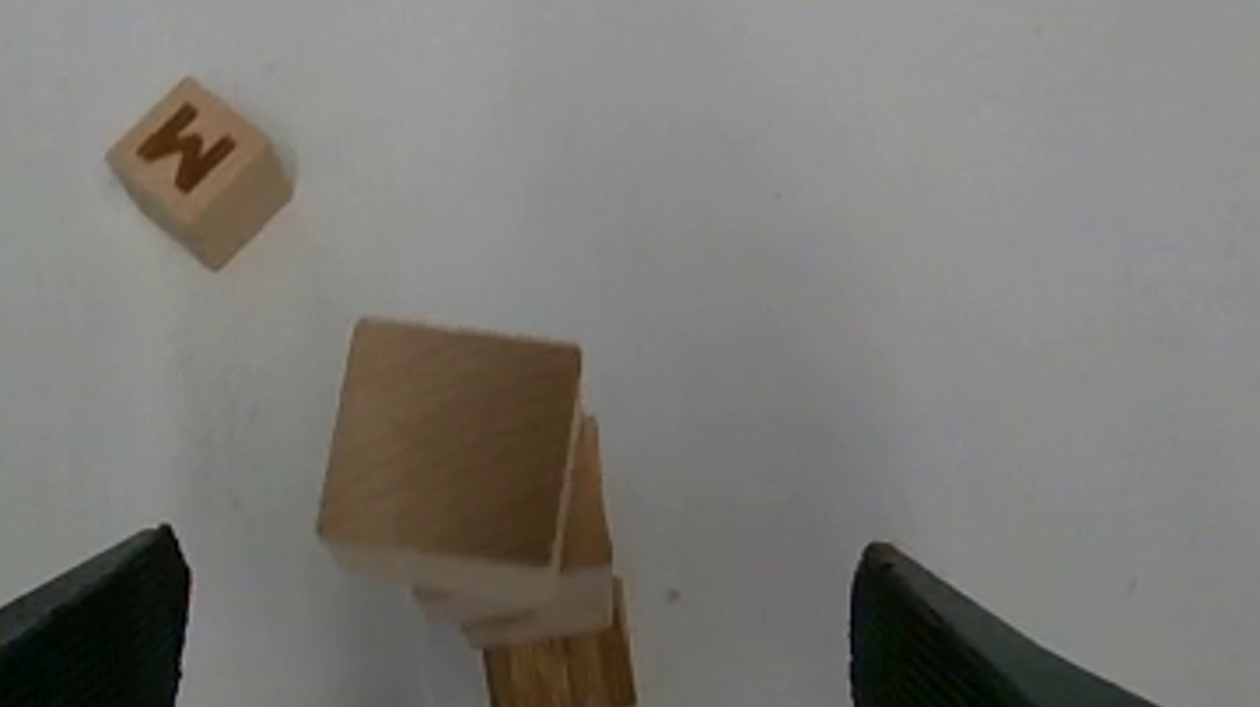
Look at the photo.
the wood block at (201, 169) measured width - 4 cm
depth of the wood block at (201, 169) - 33 cm
